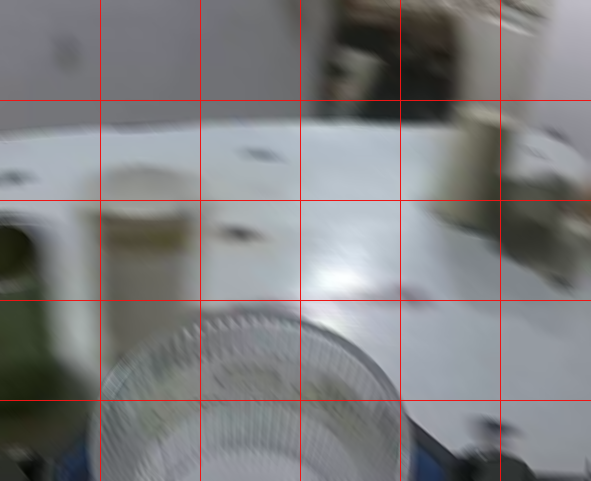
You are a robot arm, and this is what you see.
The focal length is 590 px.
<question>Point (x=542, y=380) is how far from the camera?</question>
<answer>357 mm</answer>
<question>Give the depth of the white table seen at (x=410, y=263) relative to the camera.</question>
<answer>460 mm</answer>
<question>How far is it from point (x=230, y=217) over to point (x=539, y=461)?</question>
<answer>302 mm</answer>
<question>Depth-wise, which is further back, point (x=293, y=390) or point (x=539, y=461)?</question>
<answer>point (x=539, y=461)</answer>
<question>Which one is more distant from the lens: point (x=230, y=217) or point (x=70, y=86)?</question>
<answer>point (x=70, y=86)</answer>
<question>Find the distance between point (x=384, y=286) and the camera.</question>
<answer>427 mm</answer>
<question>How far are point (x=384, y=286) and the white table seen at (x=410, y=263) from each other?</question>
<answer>45 mm</answer>
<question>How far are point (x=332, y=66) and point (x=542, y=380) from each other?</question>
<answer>1165 mm</answer>
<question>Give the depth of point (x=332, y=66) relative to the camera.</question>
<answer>1399 mm</answer>
